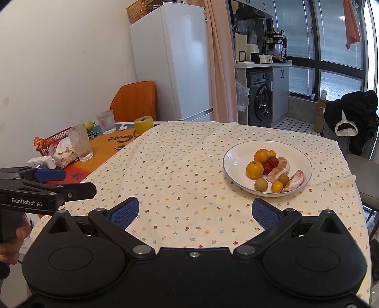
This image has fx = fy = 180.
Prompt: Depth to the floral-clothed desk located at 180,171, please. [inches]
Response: 17.6 in.

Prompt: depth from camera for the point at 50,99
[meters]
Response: 0.944 m.

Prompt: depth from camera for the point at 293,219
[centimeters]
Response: 7.0 cm.

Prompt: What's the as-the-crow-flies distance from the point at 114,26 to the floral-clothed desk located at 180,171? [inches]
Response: 57.3 in.

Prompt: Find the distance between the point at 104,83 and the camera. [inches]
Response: 48.6 in.

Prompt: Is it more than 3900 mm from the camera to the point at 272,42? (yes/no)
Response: No.

